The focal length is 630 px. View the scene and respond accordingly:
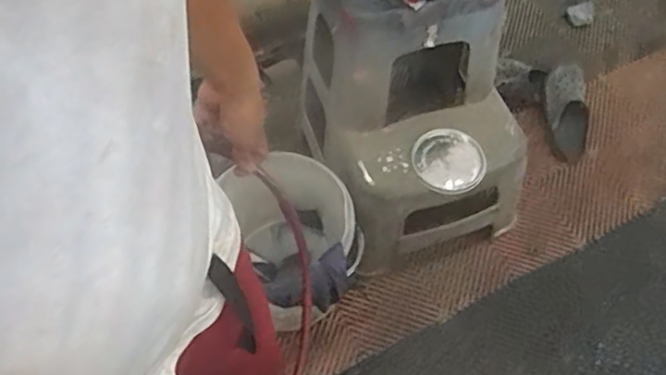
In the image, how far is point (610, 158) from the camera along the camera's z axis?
5.521 feet

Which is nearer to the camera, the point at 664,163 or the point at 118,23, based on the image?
the point at 118,23

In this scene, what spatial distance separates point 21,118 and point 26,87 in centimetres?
1.4

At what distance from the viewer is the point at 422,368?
4.734ft

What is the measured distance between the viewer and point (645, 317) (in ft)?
4.945

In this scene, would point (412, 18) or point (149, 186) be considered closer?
point (149, 186)

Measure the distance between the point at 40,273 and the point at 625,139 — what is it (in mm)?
1710

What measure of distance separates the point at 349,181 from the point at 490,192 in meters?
0.304

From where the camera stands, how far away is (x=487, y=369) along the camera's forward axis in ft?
4.686

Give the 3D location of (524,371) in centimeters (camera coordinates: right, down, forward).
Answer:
(43.1, 40.6, 142.5)

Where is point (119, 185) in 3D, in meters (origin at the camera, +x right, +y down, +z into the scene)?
(-0.112, -0.002, 0.341)

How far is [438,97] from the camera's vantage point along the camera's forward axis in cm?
165.7

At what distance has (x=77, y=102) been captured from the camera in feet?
0.936

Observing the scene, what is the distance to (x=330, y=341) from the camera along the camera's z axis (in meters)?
1.425

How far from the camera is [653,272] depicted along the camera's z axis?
1565 mm

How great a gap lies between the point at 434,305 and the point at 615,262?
0.493 meters

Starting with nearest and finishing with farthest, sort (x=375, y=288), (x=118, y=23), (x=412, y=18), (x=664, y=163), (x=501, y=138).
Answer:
1. (x=118, y=23)
2. (x=412, y=18)
3. (x=501, y=138)
4. (x=375, y=288)
5. (x=664, y=163)

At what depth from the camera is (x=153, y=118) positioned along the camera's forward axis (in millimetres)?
339

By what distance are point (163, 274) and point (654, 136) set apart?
5.462 ft

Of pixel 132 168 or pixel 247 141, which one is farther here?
pixel 247 141

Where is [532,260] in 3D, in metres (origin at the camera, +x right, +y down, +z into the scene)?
(0.507, 0.181, 1.590)

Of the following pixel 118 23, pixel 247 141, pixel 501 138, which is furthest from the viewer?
pixel 501 138

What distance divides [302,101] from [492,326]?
69.0cm
